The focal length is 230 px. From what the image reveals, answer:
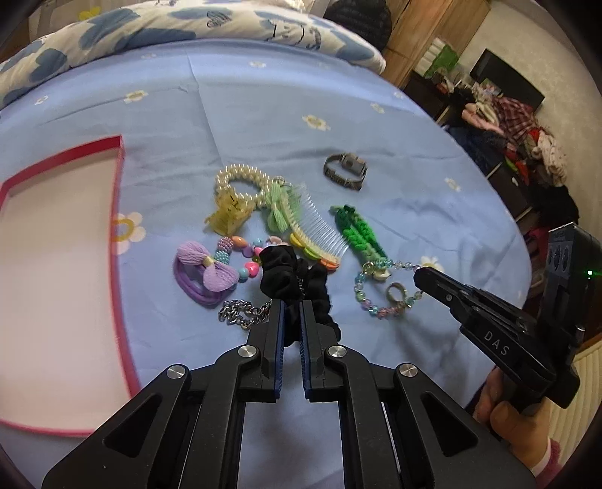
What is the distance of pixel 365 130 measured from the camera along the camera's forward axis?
16.05 inches

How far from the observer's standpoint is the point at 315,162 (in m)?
0.293

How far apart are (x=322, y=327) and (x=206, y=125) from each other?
0.296m

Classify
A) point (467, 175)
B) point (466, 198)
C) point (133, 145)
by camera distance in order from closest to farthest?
point (133, 145), point (466, 198), point (467, 175)

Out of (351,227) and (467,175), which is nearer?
(351,227)

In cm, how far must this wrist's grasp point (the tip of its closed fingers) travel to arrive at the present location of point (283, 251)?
4.0

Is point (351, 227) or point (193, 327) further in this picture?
point (351, 227)

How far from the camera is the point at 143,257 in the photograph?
16.2 centimetres

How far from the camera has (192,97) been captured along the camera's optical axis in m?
0.303

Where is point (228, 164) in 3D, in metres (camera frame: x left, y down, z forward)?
(0.070, -0.095, 0.245)

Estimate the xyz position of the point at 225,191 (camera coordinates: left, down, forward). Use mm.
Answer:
(55, -48, 188)

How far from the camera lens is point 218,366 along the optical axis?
0.070 m

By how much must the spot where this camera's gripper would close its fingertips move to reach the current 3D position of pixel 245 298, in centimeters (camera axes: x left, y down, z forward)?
(3.4, 0.4, 4.1)

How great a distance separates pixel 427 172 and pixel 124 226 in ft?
1.663

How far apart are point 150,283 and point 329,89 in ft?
1.927

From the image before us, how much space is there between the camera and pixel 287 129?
317mm

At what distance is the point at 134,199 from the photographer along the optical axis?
0.187m

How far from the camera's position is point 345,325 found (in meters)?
0.180

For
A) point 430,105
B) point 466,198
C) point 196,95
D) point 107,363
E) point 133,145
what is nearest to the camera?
point 107,363

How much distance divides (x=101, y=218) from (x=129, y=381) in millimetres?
152

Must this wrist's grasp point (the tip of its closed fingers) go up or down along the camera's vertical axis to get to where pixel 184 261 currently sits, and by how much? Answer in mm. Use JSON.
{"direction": "up", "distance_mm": 25}

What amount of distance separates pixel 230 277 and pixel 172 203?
100 mm

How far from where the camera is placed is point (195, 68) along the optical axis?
0.376 metres

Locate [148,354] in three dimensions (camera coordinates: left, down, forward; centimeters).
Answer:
(9.7, 7.3, 12.5)

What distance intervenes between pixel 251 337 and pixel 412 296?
0.625 ft

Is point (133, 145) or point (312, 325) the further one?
point (133, 145)

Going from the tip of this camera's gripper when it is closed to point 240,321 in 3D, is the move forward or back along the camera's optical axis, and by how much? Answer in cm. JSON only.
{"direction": "forward", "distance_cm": 3.0}
